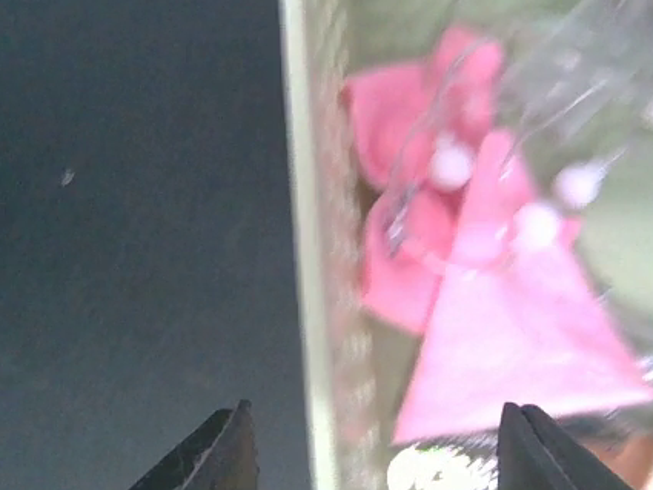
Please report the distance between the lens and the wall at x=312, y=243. approx. 15.1 centimetres
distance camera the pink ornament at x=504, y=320 approx. 20.7 centimetres
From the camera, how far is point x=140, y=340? approx. 24.3 centimetres
